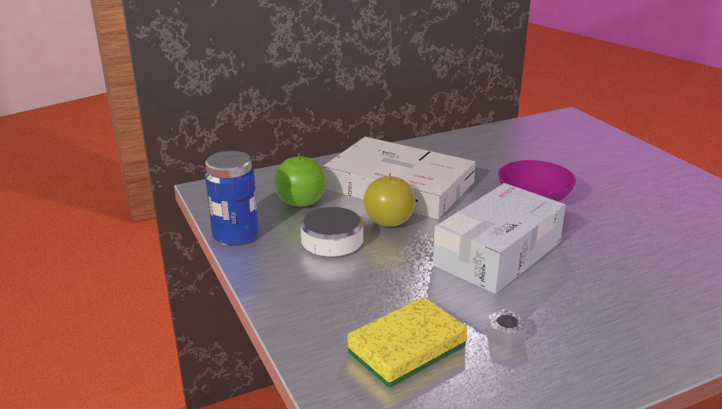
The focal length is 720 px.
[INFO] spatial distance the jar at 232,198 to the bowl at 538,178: 49 cm
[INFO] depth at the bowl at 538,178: 113 cm
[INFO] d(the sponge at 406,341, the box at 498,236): 20 cm
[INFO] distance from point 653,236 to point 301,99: 69 cm
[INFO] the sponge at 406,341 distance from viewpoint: 76 cm
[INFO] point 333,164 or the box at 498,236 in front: the box at 498,236
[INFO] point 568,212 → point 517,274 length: 20 cm
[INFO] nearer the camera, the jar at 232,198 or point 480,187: the jar at 232,198
